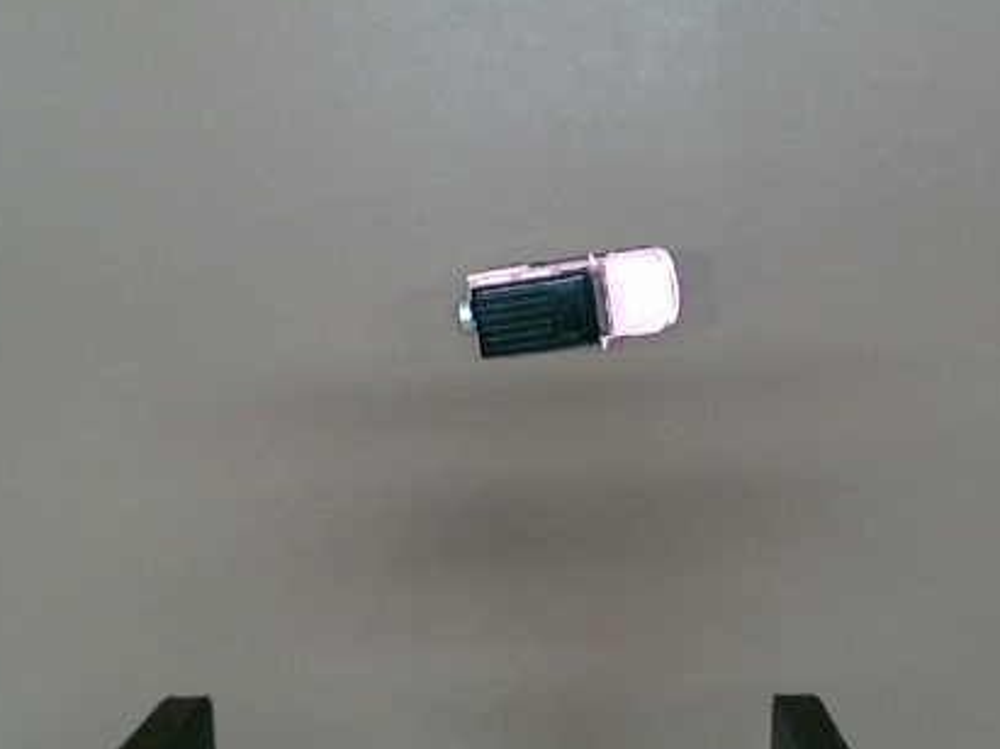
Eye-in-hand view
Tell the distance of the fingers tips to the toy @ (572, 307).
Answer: 39.7 centimetres.
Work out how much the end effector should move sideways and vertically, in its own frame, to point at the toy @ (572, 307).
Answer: Right: 2.0 centimetres, up: 5.5 centimetres.
